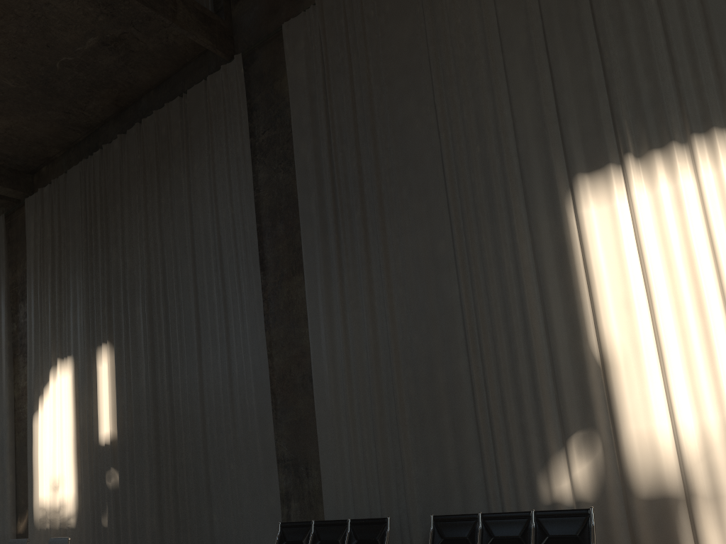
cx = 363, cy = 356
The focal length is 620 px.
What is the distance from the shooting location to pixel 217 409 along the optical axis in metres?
10.4

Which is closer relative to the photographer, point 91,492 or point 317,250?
point 317,250

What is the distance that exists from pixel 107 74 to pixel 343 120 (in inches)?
223

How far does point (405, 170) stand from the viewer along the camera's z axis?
8515 millimetres

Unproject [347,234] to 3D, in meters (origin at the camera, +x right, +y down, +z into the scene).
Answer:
(-0.22, -1.78, 9.05)

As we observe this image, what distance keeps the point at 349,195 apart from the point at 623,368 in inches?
181

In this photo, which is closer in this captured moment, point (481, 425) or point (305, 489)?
point (481, 425)

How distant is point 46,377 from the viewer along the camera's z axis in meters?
13.9

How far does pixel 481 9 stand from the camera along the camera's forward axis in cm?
798

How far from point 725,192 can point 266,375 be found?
6.59m

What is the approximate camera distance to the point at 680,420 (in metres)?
6.21

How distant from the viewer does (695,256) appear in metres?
6.29

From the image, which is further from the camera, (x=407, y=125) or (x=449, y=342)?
(x=407, y=125)

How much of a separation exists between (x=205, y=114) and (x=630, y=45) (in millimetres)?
7321

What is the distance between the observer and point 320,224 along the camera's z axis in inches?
369

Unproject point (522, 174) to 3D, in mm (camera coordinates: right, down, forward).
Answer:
(1921, -2184, 7486)

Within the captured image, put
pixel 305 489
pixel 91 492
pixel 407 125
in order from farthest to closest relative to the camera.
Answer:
pixel 91 492 → pixel 305 489 → pixel 407 125

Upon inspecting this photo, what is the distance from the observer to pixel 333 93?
9.42 meters

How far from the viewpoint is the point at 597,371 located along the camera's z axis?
685 cm

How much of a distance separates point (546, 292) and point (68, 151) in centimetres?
1219

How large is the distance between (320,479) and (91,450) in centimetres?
591

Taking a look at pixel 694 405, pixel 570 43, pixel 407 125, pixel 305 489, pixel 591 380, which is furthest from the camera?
pixel 305 489

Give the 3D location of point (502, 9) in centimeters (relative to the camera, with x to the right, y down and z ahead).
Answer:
(175, -435, 782)
